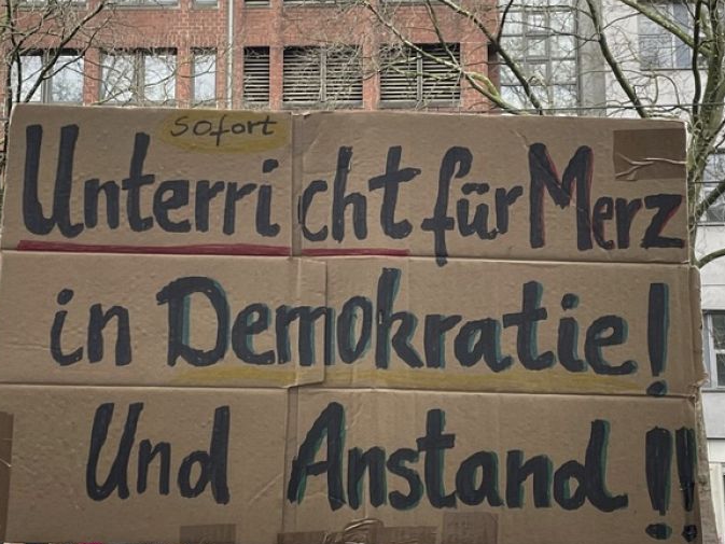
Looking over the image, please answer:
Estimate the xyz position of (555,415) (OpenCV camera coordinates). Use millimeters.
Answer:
(579, 430, 4128)

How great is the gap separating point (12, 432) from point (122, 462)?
335 millimetres

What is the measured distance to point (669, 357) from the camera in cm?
423

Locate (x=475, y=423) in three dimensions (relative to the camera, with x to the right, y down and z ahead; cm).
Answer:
(34, 45, 409)

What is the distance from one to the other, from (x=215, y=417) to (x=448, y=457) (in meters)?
0.70

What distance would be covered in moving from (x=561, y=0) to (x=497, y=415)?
1887cm

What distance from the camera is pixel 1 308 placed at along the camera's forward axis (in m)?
4.11

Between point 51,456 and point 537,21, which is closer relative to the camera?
point 51,456

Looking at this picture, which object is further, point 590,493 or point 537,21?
point 537,21

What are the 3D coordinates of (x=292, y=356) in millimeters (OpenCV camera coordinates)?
(-211, 253, 4124)

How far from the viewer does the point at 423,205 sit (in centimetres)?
425

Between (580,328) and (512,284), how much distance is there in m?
0.24

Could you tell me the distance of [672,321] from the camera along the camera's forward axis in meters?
4.24

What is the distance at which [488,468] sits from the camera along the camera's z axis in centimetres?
406

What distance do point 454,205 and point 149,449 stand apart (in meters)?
1.20

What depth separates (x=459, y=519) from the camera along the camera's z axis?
403 cm

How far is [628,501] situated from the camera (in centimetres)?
409

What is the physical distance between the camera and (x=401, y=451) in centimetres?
403

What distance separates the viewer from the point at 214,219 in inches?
168

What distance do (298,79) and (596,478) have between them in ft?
90.3
